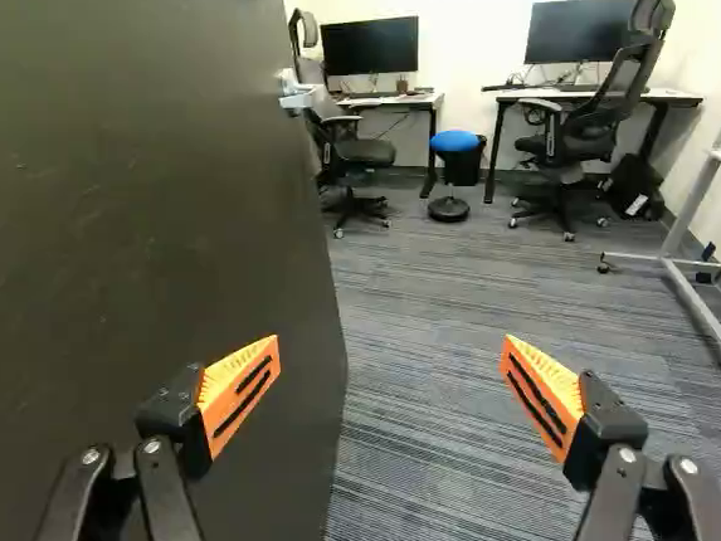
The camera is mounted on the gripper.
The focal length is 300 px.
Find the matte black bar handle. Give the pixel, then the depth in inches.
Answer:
I can't answer that: there isn't a matte black bar handle in the photo.
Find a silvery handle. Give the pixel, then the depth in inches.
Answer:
296,97, 21.2 inches
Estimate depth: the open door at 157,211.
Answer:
around 11.2 inches
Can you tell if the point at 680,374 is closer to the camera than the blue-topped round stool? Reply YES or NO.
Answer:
YES
